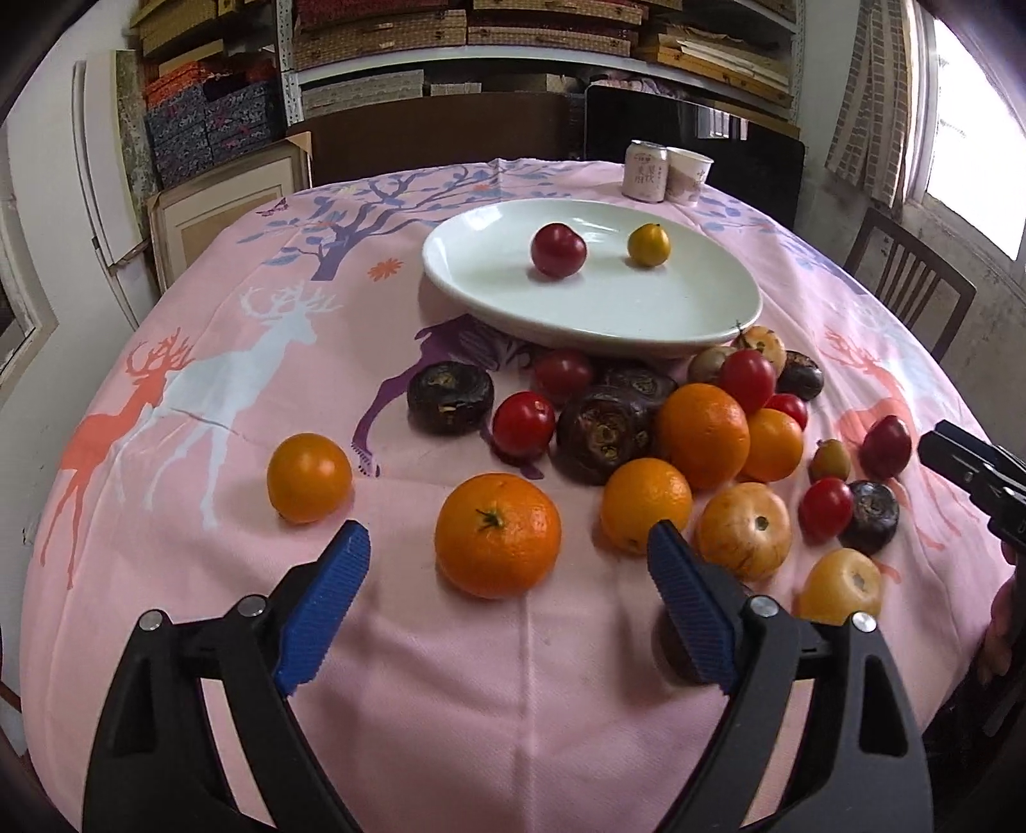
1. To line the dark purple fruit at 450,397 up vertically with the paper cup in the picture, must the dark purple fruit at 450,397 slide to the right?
Yes
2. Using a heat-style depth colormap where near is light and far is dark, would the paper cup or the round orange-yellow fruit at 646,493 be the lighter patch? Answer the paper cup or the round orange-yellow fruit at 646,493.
The round orange-yellow fruit
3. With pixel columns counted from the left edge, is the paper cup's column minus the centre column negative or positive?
Positive
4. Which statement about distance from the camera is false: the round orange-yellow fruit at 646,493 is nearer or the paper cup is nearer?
The paper cup is nearer
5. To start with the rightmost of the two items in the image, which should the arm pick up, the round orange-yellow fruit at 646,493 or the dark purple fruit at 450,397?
The round orange-yellow fruit
